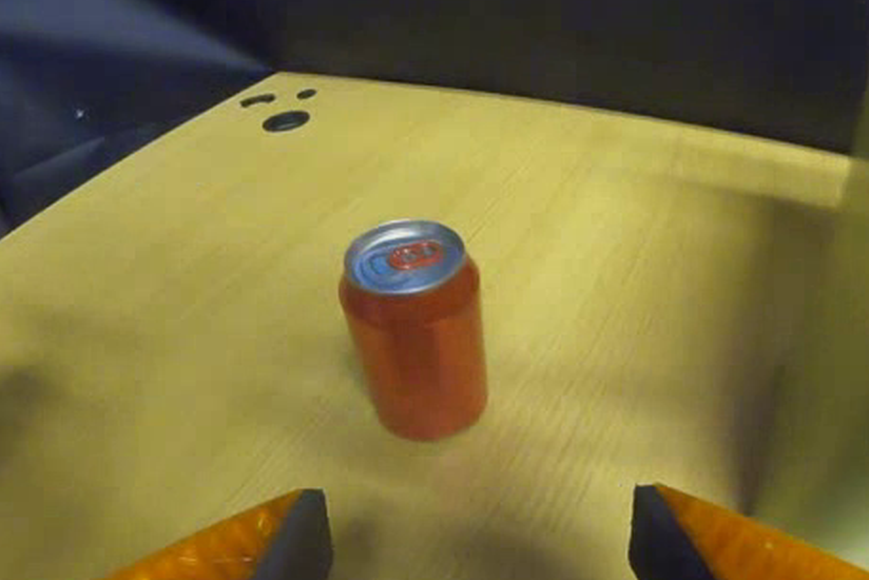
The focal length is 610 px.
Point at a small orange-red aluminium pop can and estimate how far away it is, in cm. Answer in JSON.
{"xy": [415, 329], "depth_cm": 26.3}
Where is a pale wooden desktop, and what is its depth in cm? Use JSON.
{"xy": [149, 305], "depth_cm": 42.8}
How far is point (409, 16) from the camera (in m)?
0.607
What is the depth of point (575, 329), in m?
0.379
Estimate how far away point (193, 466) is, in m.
0.309
